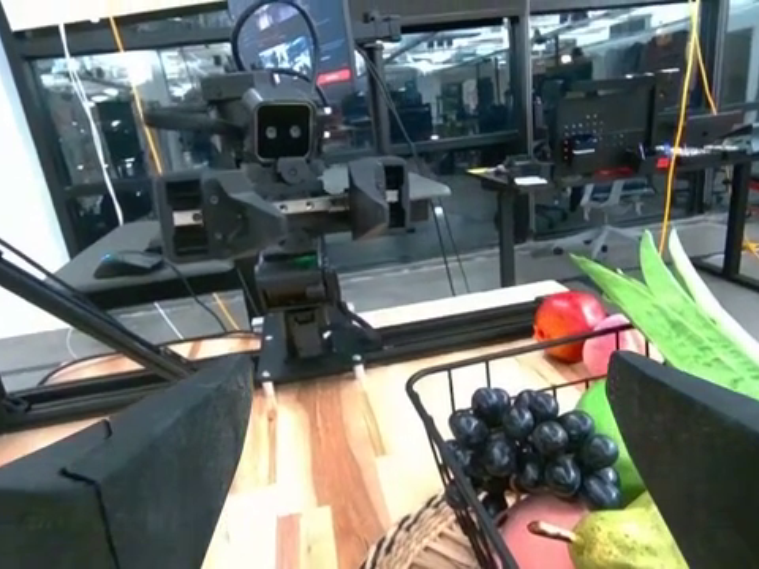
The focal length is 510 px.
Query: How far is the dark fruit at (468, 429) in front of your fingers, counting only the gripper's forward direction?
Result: Around 20.5 cm to go.
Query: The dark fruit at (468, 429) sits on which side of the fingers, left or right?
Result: Right for the dark fruit at (468, 429).
